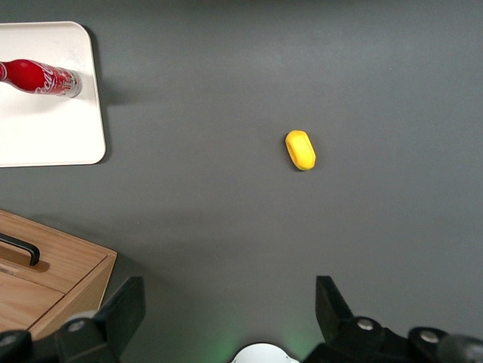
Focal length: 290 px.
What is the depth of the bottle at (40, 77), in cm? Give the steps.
Real size ≈ 4.8 cm
Opposite edges: (37, 93), (43, 64)
Size in pixels = √((43 − 37)² + (93 − 64)²) = 30 px
Depth = focal length × real size ÷ size in pixels = 290 × 4.8 ÷ 30 = 46.4 cm
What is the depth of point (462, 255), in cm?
65.5
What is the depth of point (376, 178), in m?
0.612
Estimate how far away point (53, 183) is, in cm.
61.0
